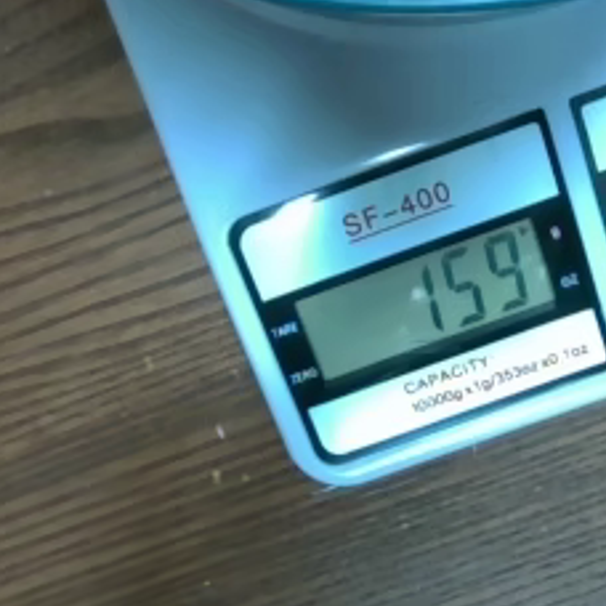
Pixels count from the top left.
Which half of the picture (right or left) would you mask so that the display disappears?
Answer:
Right
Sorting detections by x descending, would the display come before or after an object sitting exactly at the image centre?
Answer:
Before
